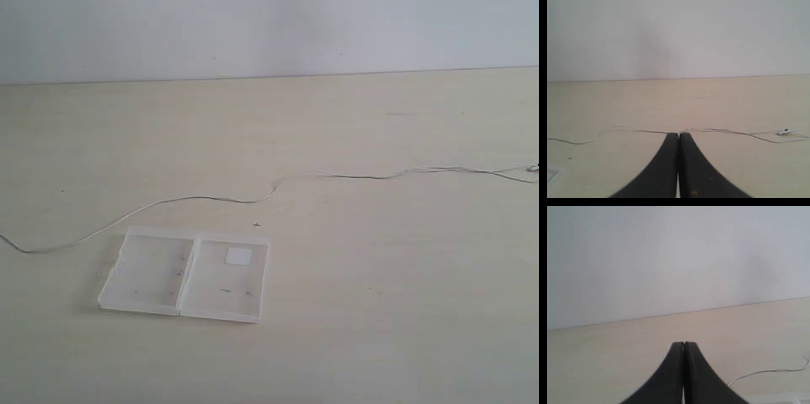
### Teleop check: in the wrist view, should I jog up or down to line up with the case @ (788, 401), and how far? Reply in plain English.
In the gripper's frame, the case @ (788, 401) sits relative to its pointing line, up or down, at 211 millimetres down.

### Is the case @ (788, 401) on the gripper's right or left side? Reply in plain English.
The lateral correction needed for the case @ (788, 401) is to the right.

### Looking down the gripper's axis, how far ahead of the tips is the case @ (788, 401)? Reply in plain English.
To be level with the case @ (788, 401), the gripper must still advance 176 millimetres.

